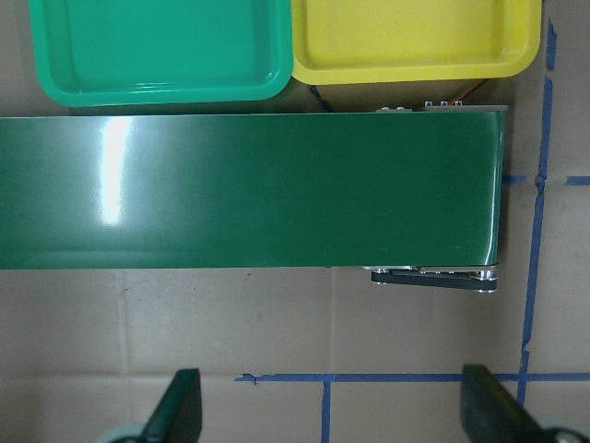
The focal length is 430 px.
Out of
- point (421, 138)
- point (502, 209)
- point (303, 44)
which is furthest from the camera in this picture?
point (502, 209)

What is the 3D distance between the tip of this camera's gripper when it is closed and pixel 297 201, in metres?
0.265

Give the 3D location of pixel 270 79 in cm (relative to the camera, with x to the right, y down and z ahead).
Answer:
(-3.1, -14.3, 43.8)

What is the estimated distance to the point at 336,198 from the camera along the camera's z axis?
41.2cm

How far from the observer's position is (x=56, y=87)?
435 mm

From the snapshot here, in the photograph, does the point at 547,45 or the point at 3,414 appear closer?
the point at 547,45

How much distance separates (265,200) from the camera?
1.354 ft

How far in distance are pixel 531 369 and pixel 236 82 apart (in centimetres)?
48.8

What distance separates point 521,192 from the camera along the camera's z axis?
1.588ft

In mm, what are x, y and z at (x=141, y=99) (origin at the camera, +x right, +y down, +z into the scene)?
(-164, -124, 441)

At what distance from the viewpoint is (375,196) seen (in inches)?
16.19

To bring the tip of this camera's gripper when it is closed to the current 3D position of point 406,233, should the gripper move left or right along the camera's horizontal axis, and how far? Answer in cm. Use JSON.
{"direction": "right", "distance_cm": 9.2}

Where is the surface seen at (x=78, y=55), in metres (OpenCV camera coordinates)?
(-0.239, -0.176, 0.458)

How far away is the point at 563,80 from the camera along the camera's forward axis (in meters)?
0.463

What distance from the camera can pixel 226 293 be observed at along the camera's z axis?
505mm

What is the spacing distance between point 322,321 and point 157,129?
0.932ft

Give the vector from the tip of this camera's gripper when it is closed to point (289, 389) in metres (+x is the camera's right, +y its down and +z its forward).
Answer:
(-0.024, 0.150, 0.365)

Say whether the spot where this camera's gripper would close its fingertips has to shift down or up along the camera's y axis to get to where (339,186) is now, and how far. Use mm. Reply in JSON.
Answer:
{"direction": "up", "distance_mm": 91}

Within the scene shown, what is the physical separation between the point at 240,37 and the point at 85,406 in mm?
480

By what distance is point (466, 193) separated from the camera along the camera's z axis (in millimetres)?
410

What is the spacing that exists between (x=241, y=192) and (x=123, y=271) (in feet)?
0.640

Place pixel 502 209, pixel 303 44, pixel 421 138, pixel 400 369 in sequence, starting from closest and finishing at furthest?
pixel 421 138 < pixel 303 44 < pixel 502 209 < pixel 400 369

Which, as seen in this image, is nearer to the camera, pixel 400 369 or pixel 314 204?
pixel 314 204

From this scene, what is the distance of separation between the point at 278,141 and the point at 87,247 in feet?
0.710

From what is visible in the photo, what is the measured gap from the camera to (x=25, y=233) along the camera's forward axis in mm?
418

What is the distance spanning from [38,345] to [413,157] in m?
0.489
